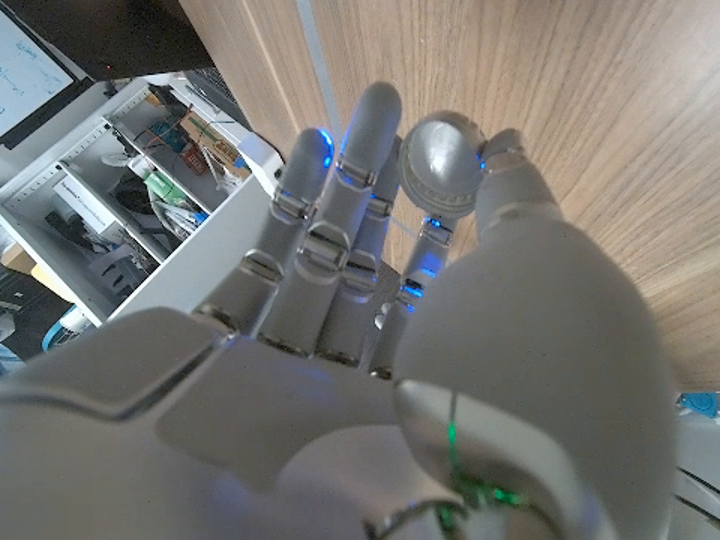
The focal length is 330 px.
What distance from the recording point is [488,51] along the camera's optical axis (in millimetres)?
198

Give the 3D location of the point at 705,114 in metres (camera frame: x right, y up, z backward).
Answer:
(0.161, 0.067, -0.138)

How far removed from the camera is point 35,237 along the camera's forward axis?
5.882 ft

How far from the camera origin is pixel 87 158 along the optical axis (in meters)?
1.989

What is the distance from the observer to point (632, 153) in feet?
0.572

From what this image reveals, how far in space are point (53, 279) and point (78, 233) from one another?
15.22 inches

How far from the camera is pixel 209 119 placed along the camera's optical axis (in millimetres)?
1807

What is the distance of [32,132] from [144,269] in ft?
2.363

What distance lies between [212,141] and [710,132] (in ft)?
6.520

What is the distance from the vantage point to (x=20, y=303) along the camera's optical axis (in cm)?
189.9

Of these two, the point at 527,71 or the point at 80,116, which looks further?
the point at 80,116

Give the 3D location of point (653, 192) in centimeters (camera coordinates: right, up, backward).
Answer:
(17.6, 4.3, -18.1)

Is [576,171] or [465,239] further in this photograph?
[465,239]

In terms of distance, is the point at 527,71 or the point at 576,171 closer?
the point at 527,71

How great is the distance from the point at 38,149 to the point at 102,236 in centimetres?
47.8

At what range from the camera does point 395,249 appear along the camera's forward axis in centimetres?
61.0

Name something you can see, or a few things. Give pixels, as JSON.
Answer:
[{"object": "bottle cap", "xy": [438, 162]}]

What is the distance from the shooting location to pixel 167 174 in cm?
182.2
